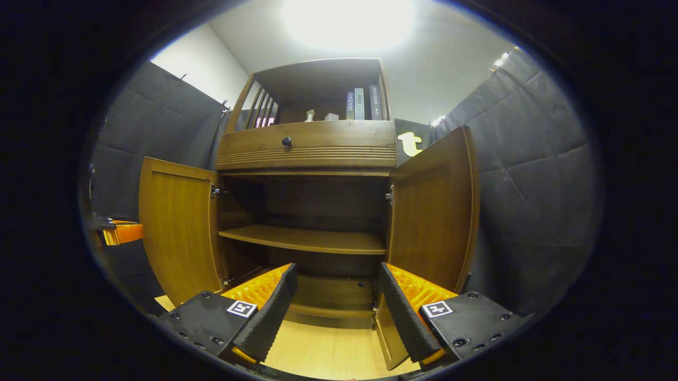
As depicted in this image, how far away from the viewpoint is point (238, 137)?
0.448 m

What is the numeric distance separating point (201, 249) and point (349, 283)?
63.5 centimetres

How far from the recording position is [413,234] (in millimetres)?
249

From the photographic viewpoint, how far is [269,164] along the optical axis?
423 mm

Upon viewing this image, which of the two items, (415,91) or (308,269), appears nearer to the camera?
(308,269)

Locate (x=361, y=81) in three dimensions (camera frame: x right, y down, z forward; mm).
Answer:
(96, -579, 600)

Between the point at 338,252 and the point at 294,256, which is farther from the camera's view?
the point at 294,256

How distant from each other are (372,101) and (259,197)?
670 millimetres

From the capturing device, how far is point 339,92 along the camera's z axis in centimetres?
70.0

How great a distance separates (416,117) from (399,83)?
1.425 ft

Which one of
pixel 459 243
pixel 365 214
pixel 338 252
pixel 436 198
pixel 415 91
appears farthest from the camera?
pixel 415 91

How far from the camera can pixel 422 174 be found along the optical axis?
22.4 cm

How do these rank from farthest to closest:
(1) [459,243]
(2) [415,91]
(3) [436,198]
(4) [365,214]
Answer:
(2) [415,91] → (4) [365,214] → (3) [436,198] → (1) [459,243]

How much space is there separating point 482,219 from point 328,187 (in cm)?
84.3

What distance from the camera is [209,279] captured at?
0.372 meters

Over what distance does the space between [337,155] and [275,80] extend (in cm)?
63.1

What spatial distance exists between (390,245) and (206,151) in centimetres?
141.9

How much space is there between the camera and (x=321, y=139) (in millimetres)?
419

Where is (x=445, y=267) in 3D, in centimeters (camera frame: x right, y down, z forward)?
(11.3, 8.9, 14.1)

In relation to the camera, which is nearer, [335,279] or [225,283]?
[225,283]

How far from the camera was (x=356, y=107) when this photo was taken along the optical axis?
1.871ft

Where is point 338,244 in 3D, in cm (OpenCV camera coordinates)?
(-0.4, 15.6, 44.5)

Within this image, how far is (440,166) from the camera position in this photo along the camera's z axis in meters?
0.171
